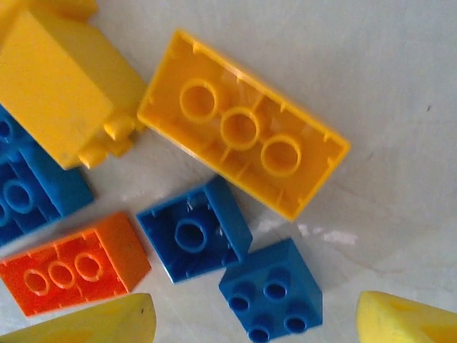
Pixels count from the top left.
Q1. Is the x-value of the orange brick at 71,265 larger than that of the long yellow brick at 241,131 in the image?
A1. no

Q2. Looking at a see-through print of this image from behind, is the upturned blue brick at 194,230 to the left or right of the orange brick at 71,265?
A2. left

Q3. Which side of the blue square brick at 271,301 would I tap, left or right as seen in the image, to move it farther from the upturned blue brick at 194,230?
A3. left

